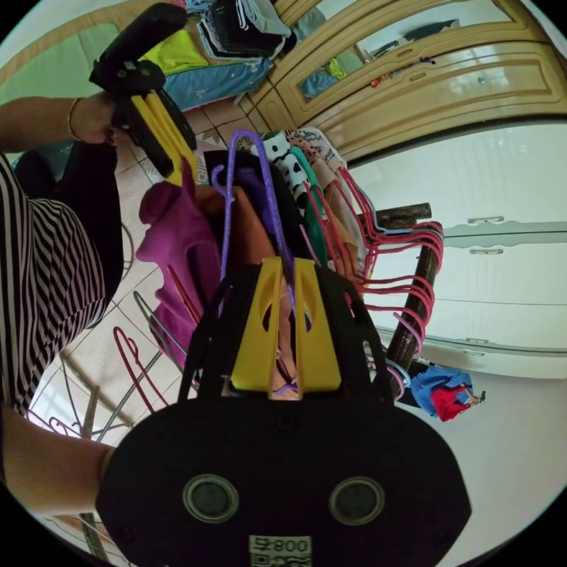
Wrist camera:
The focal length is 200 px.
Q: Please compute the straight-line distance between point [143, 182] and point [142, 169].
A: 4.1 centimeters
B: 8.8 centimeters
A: B
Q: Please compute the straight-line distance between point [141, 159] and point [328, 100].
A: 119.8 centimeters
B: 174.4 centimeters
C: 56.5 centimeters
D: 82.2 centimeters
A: A
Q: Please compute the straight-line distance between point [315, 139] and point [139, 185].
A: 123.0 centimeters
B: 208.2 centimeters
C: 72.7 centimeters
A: A
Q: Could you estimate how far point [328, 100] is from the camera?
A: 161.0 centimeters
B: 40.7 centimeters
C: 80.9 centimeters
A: C
